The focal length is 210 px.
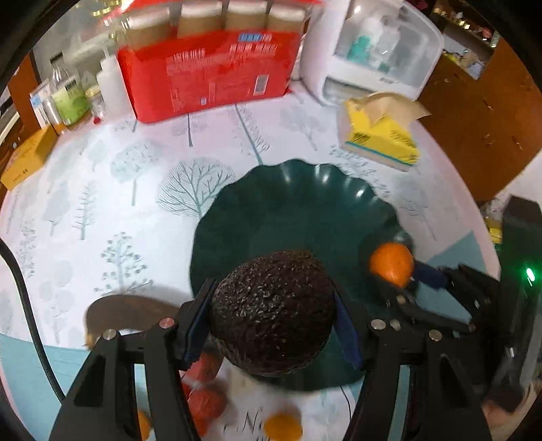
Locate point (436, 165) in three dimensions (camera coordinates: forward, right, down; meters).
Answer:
(0.346, 0.379, -0.147)

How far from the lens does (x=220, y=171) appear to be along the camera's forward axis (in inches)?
9.73

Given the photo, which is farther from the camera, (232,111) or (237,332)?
(232,111)

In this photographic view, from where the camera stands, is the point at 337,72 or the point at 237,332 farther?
the point at 337,72

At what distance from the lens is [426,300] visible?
207 millimetres

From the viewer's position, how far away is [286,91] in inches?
14.25

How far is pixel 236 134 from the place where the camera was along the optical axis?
28.1 centimetres

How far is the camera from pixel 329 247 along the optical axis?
21.4 centimetres

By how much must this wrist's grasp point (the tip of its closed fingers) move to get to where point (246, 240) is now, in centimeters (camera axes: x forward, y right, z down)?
(7.5, -2.3, -2.4)

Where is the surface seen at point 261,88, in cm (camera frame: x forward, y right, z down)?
(30.3, -1.4, -24.7)

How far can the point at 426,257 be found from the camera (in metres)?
0.24

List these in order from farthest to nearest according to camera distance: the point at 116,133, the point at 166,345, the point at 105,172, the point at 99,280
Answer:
the point at 116,133
the point at 105,172
the point at 99,280
the point at 166,345

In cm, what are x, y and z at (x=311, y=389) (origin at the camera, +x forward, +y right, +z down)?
(13.4, 3.5, 13.3)

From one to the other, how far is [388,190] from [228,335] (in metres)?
0.30

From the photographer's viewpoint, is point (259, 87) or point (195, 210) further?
point (259, 87)

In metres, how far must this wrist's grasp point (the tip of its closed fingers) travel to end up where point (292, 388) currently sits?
0.10

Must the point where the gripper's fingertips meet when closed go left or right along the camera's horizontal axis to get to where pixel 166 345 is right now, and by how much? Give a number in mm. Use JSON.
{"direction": "left", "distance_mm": 38}

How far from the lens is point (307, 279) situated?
0.09 metres

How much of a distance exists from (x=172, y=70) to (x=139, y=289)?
0.28m

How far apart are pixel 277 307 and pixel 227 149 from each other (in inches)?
9.50

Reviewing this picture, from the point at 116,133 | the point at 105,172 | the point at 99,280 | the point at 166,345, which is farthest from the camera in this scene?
the point at 116,133

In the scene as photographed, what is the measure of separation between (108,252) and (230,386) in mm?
190

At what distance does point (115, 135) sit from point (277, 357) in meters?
0.39

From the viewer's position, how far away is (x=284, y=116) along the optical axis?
318mm

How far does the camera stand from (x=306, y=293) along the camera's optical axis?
0.09 meters

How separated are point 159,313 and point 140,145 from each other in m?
0.25

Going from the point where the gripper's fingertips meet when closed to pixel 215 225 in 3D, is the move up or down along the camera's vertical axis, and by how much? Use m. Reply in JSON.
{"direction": "up", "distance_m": 0.039}
